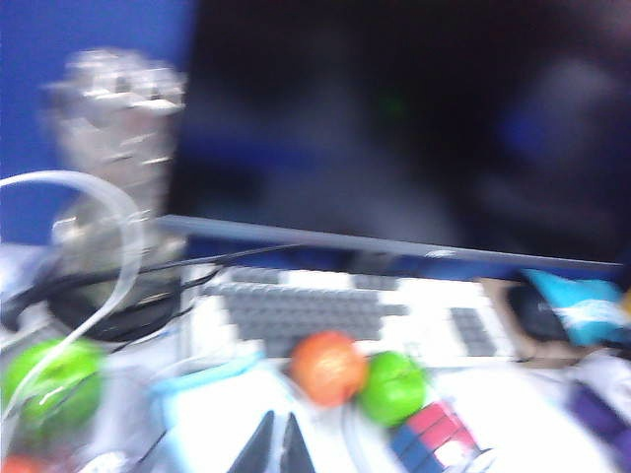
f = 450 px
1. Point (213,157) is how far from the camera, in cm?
36
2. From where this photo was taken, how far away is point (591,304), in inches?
29
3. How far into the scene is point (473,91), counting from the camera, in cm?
38
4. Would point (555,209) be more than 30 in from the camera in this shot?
no
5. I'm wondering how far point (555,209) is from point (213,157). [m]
0.38
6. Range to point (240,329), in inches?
20
